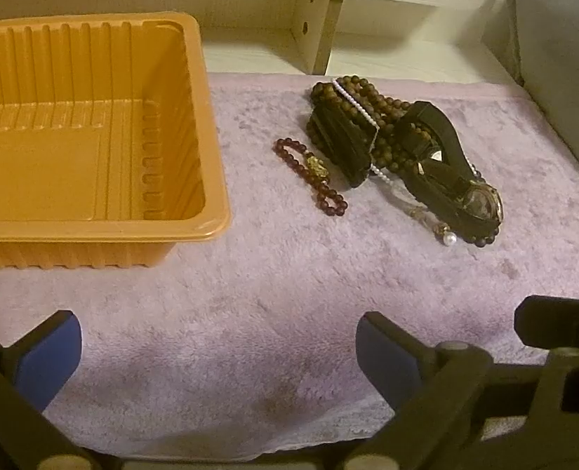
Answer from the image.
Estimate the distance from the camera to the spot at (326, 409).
26.7 centimeters
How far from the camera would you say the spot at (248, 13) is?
49.7 centimeters
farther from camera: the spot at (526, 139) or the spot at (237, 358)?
The spot at (526, 139)
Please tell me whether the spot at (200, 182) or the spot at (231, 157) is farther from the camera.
The spot at (231, 157)
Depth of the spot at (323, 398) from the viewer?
27.1 centimeters
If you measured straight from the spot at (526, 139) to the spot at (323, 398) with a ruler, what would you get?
32.8 centimeters
